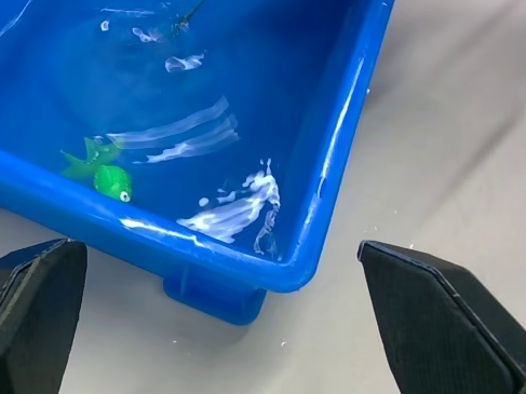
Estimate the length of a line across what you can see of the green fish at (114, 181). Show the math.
True size ≈ 1.9 cm
Edge pixels: (95, 173), (131, 188)
Apparent size = √((131 - 95)² + (188 - 173)²) = 39 px
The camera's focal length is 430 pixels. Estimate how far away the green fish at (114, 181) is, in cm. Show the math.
Depth = focal length × true size / apparent size = 430 × 1.9 / 39 = 20.9 cm
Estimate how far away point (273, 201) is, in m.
0.210
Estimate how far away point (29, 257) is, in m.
0.077
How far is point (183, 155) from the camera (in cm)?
21.5
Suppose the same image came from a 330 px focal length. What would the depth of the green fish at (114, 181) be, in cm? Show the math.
Depth = focal length × true size / apparent size = 330 × 1.9 / 39 = 16.1 cm
